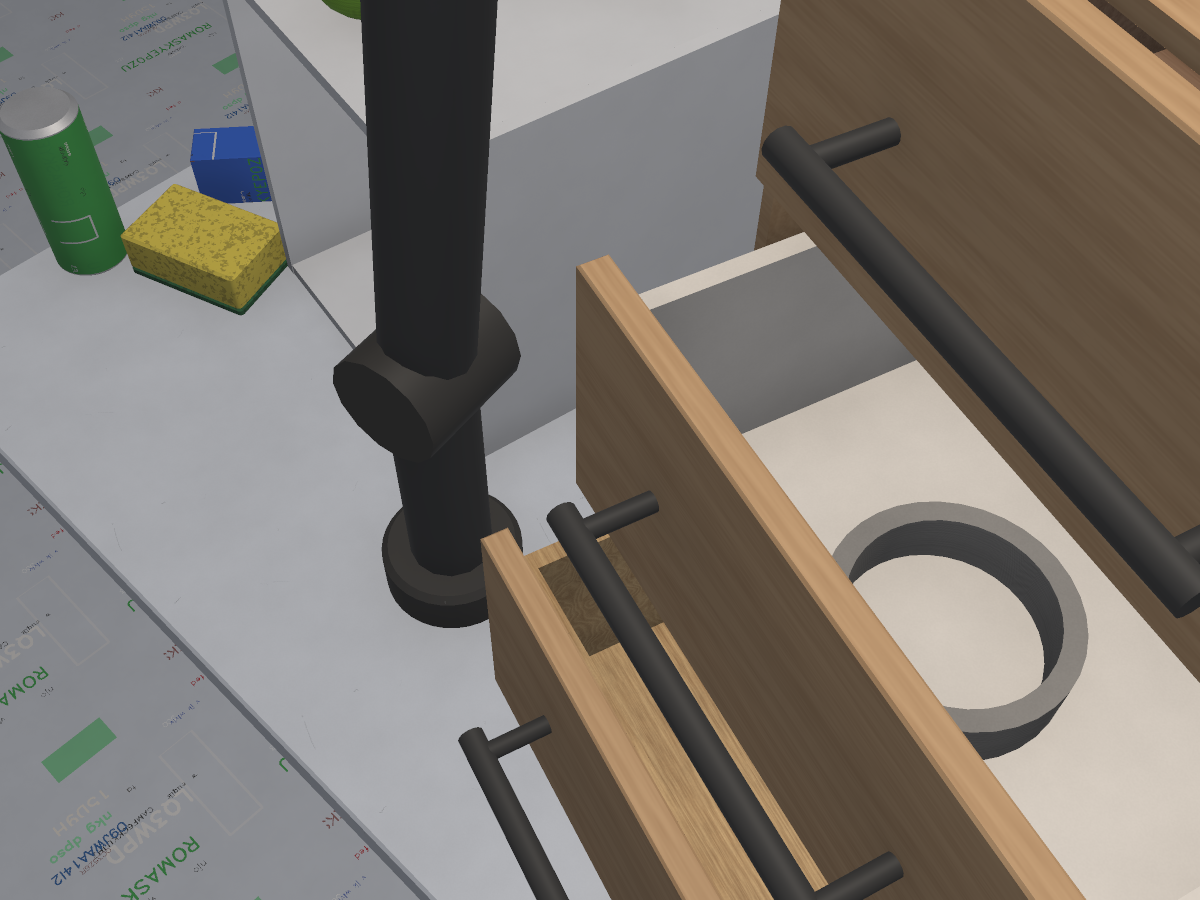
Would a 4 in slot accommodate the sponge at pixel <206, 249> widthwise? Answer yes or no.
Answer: yes
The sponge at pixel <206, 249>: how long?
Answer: 4.2 in
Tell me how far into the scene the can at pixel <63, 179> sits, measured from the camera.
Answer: 34.9 in
